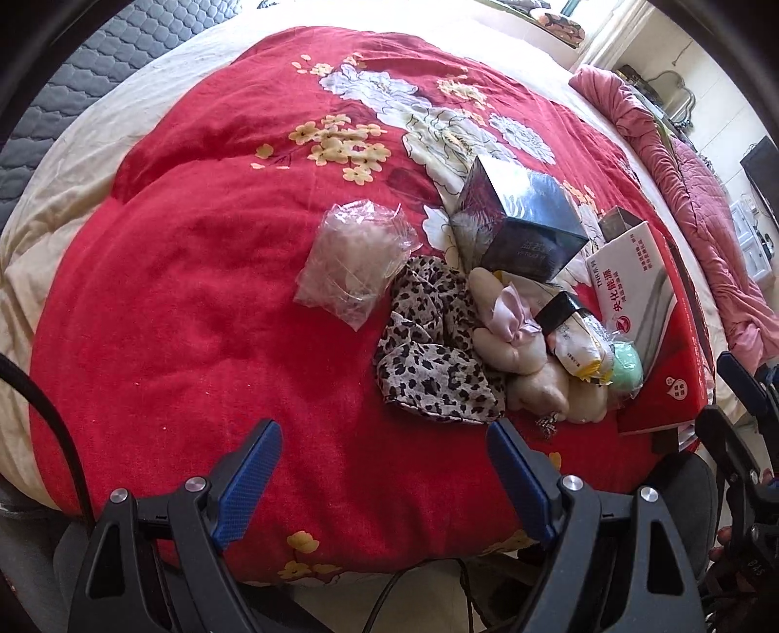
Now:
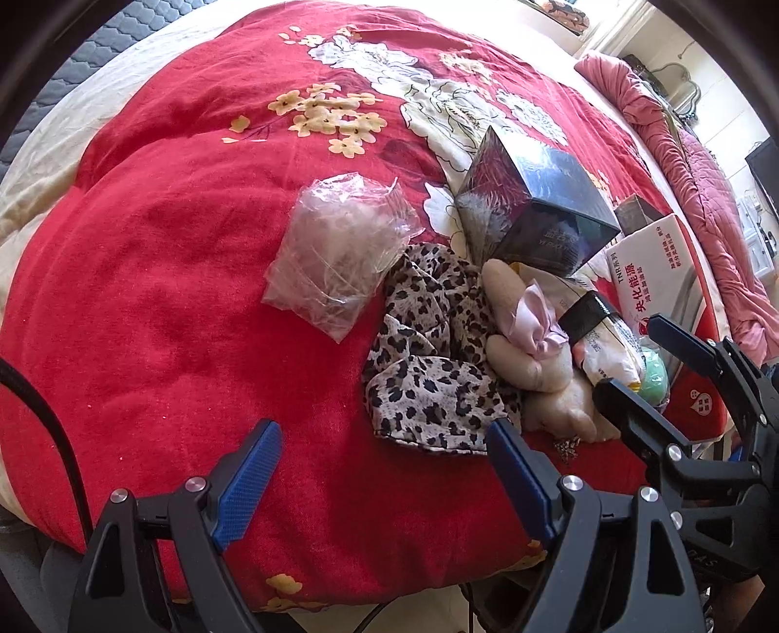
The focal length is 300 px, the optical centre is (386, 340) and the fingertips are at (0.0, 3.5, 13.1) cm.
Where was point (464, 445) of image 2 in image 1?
[455, 413]
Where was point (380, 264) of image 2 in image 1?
[388, 271]
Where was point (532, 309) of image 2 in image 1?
[508, 305]
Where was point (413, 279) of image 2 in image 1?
[413, 284]
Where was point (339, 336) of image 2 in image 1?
[357, 325]
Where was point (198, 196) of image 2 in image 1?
[236, 214]
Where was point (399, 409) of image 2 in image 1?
[403, 380]
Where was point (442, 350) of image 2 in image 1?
[437, 339]
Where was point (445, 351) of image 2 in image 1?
[439, 340]
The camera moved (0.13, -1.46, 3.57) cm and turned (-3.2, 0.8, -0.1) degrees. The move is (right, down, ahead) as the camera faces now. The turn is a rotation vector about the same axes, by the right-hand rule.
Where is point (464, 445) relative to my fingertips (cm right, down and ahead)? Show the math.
In image 1: (455, 413)
Lens distortion: small
With the camera's turn undone = (455, 413) rotated by (3.2, -0.8, 0.1) degrees = (450, 395)
Parallax in y = 395 - 445 = -50 px
Pixels from centre = 395 - 340 = 55 px
Depth = (focal length × move down - pixels from centre × move ahead) / parallax = (300 × (-1.46) - 55 × 3.57) / (-50) = (-438 - 196.35) / (-50) = -634.35 / (-50) = 12.7 cm
Right of the camera ≈ 3.5 cm
Down from the camera ≈ 4.8 cm
Offset = (right, down, depth) - fingertips = (3.5, 4.8, 12.7) - (0.0, 3.5, 13.1) = (3.5, 1.3, -0.4) cm
Would the fingertips close on that exact spot? maybe
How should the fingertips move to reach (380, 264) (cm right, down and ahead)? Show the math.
In image 1: (388, 271)
Lens distortion: small
With the camera's turn undone = (388, 271) rotated by (3.2, -0.8, 0.1) degrees = (384, 253)
Parallax in y = 253 - 264 = -11 px
Pixels from centre = 253 - 340 = -87 px
Depth = (focal length × move down - pixels from centre × move ahead) / parallax = (300 × (-1.46) - (-87) × 3.57) / (-11) = (-438 - (-310.59)) / (-11) = -127.41 / (-11) = 11.6 cm
Right of the camera = (x - centre x) × depth / focal length = (380 - 386) × 11.6 / 300 = -0.2 cm
Down from the camera = (y - centre y) × depth / focal length = (264 - 340) × 11.6 / 300 = -2.9 cm
Offset = (right, down, depth) - fingertips = (-0.2, -2.9, 11.6) - (0.0, 3.5, 13.1) = (-0.2, -6.4, -1.5) cm
Would the fingertips close on that exact spot? no
